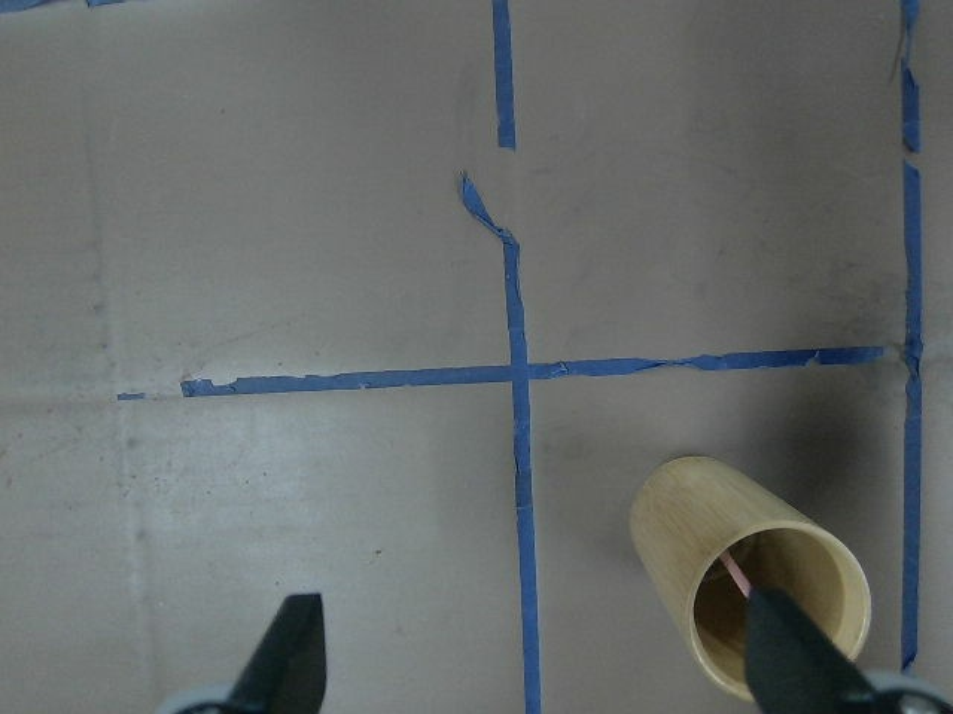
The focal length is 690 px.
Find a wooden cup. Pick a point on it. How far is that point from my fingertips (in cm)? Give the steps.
Where the fingertips would meet: at (531, 611), depth ≈ 16.0 cm
Wooden cup: at (700, 509), depth ≈ 33.9 cm
Ahead = object depth - fingertip depth = 33.9 - 16.0 = 17.9 cm
Right of the fingertips ≈ 9.5 cm
Down from the fingertips ≈ 1.8 cm
Total distance = √(ahead² + right² + down²) = √(17.9² + 9.5² + 1.8²) = 20.3 cm
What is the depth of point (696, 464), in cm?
40.3
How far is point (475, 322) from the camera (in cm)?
41.7
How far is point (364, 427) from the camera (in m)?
0.42
